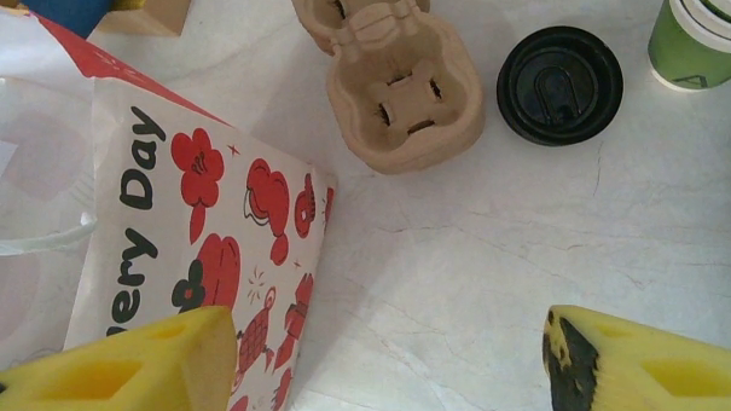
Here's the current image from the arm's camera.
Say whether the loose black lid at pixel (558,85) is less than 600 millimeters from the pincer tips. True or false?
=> true
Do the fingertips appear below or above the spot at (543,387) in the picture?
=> above
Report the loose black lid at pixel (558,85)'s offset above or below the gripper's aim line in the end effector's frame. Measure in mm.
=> down: 46 millimeters
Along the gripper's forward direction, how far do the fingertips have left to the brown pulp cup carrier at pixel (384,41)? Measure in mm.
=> roughly 290 millimeters
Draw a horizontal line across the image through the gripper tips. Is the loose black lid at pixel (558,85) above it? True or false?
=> true
